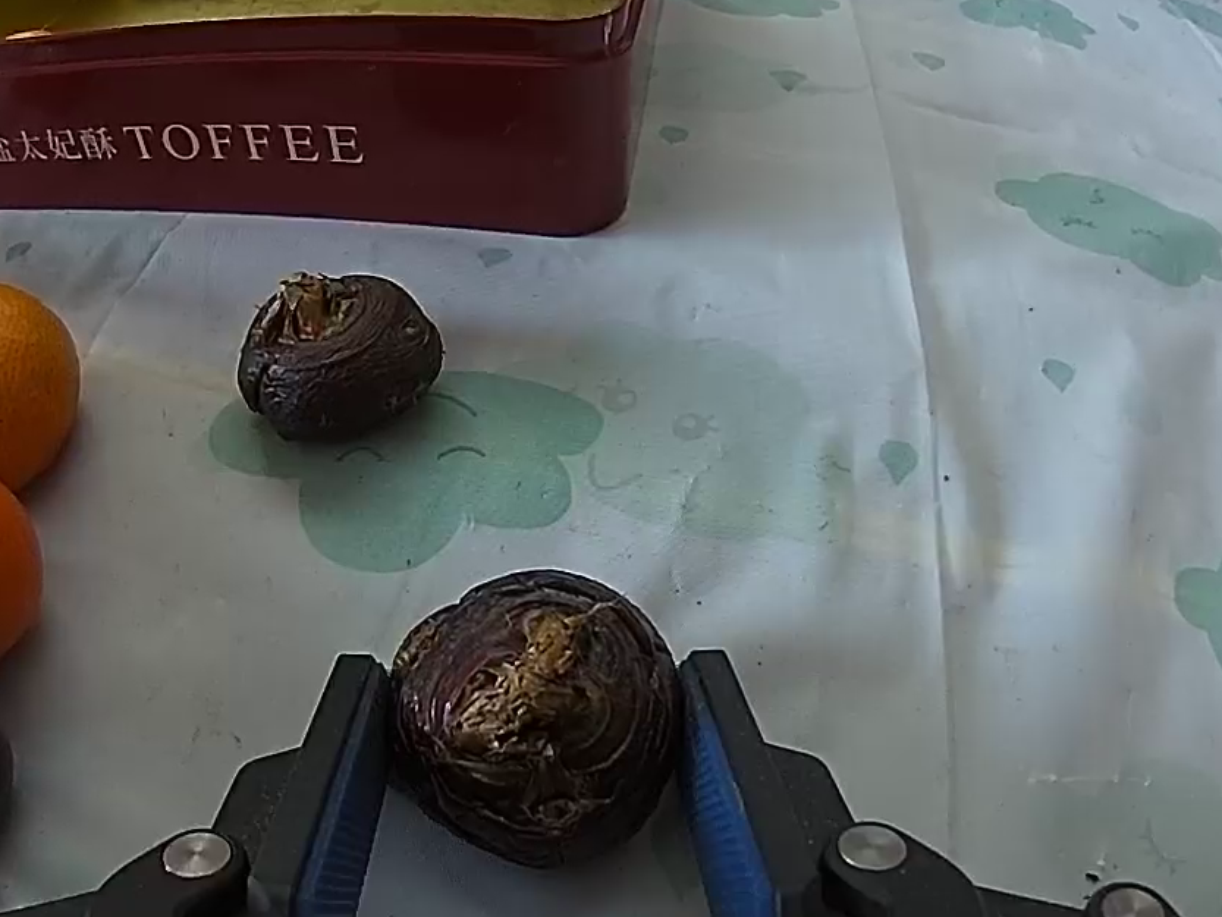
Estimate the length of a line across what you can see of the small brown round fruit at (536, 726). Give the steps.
Physical span ≈ 3.8 cm
Edges: (536, 571), (536, 866)
Apparent span = 866 − 571 = 295 px
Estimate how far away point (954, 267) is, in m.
0.19
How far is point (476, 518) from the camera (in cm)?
15.0
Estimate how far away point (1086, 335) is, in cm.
17.5
